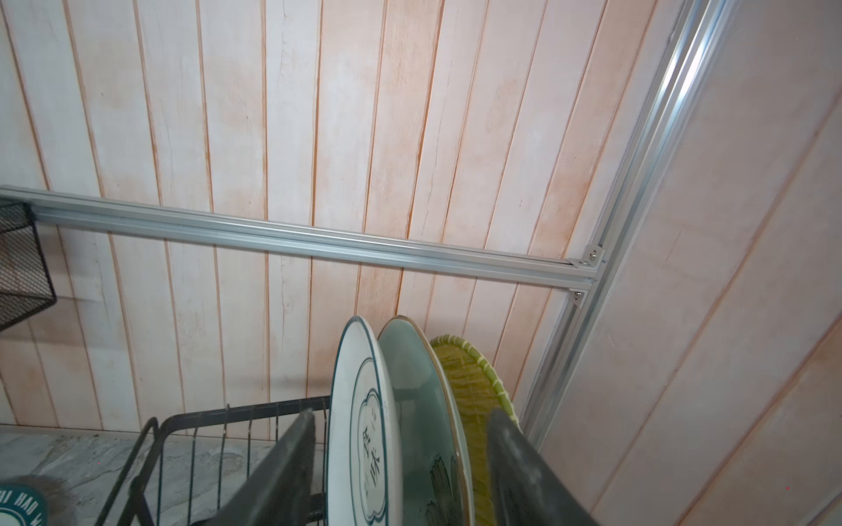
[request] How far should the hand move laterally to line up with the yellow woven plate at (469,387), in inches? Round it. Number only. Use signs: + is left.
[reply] -2
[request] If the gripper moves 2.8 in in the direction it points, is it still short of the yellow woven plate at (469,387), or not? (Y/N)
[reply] Y
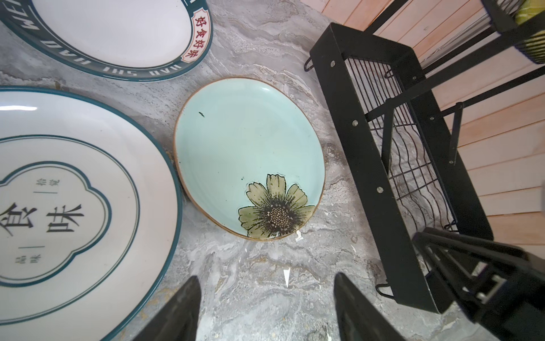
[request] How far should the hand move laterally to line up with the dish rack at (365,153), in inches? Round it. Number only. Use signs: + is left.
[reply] -6
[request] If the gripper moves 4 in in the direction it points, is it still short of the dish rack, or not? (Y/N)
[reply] Y
